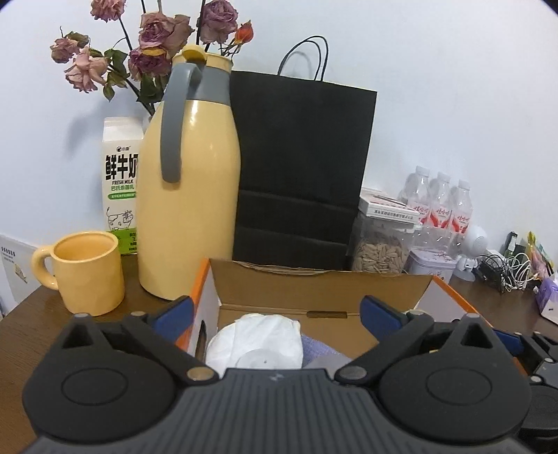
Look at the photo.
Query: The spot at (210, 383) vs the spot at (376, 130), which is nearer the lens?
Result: The spot at (210, 383)
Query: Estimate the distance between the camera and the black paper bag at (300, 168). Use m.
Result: 0.406 metres
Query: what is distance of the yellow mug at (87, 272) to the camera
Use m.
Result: 0.229 metres
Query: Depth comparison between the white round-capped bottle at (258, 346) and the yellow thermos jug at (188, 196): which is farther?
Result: The yellow thermos jug
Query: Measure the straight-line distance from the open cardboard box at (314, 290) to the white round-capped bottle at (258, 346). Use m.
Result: 0.144 metres
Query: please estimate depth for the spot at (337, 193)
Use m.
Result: 0.410 metres
